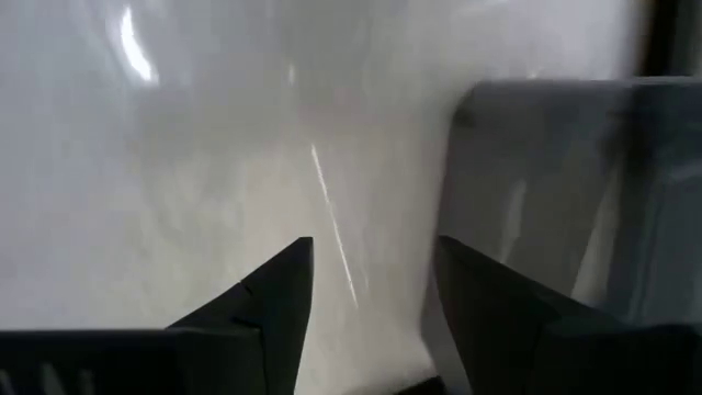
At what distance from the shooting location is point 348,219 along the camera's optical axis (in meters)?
0.199

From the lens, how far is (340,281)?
0.213m

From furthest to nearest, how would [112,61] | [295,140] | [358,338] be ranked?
1. [358,338]
2. [295,140]
3. [112,61]

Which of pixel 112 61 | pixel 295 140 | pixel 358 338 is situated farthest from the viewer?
pixel 358 338

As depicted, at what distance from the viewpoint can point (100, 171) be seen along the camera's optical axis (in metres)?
0.154

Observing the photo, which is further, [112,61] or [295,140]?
[295,140]

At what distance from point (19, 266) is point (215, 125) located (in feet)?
0.353

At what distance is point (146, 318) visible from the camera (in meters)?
0.185

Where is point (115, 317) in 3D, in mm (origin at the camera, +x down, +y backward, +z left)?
(61, -179, 119)

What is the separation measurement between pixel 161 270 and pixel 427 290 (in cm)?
15.9

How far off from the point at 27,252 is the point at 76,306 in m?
0.034

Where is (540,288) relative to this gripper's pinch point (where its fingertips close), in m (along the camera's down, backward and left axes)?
(0.000, 0.034, -0.030)

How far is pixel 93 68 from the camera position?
0.460 feet

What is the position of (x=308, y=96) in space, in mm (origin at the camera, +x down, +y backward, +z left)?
(-49, -169, 19)

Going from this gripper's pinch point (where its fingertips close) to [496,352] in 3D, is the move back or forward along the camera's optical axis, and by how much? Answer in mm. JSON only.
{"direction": "back", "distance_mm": 36}

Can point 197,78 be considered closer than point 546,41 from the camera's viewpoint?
Yes

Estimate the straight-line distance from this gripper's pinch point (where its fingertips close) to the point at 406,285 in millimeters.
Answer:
129

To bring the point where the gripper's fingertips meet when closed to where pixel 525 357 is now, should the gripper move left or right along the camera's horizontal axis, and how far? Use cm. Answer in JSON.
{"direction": "right", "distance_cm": 2.1}

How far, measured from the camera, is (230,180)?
172 mm

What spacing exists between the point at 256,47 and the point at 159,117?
5.2 cm

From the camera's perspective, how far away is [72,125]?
0.476 ft

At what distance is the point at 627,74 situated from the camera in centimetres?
22.1

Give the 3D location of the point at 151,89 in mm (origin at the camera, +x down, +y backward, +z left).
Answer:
(-46, -149, 83)

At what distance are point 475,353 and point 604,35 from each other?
0.215 m

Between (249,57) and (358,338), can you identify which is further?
(358,338)

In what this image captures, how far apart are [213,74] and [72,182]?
3.02 inches

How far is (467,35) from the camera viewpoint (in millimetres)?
181
